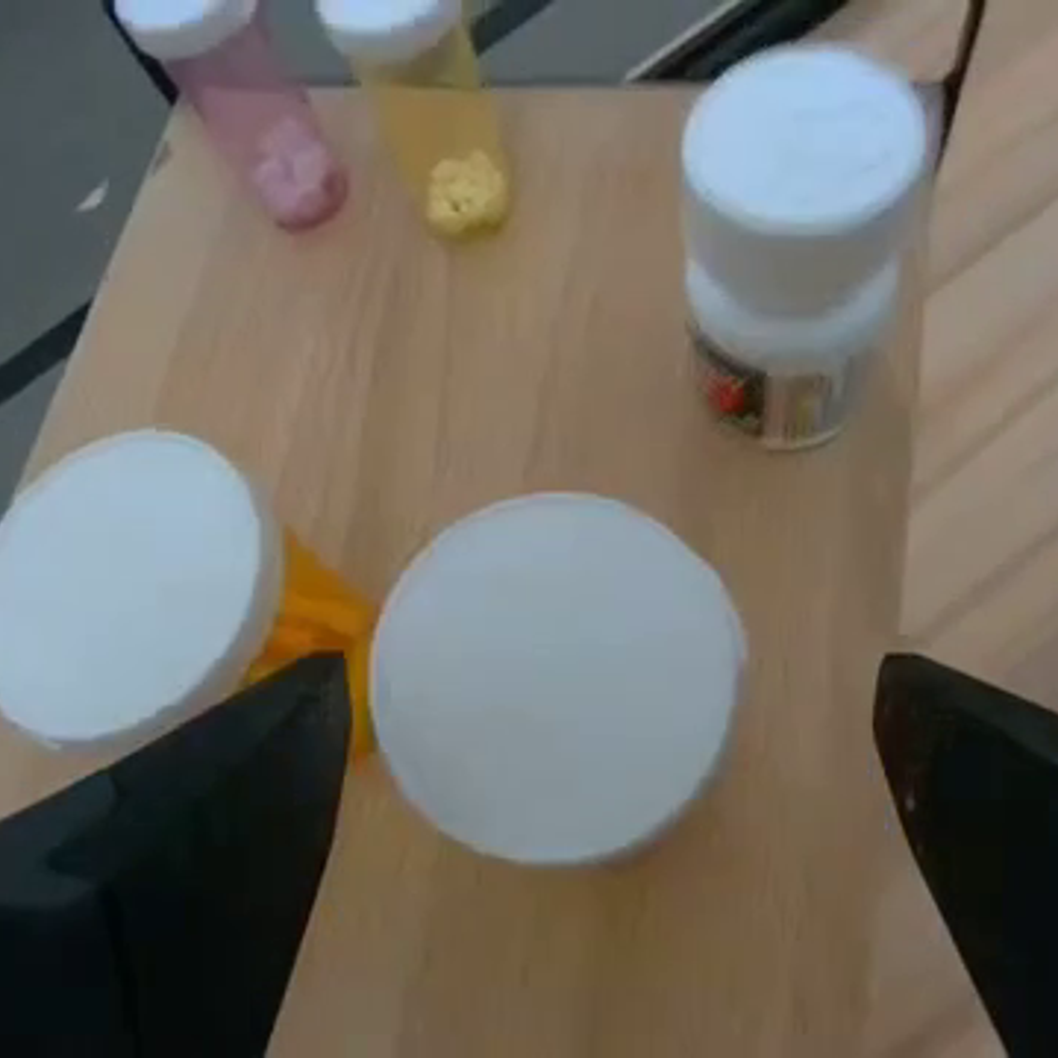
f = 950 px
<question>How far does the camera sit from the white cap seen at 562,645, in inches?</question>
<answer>Somewhere near 4.3 in.</answer>
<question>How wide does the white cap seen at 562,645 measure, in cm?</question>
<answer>The white cap seen at 562,645: about 4.3 cm.</answer>
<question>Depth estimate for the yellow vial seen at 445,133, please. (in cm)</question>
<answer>Estimated at 20.0 cm.</answer>
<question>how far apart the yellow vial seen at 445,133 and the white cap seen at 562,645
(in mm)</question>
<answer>roughly 135 mm</answer>
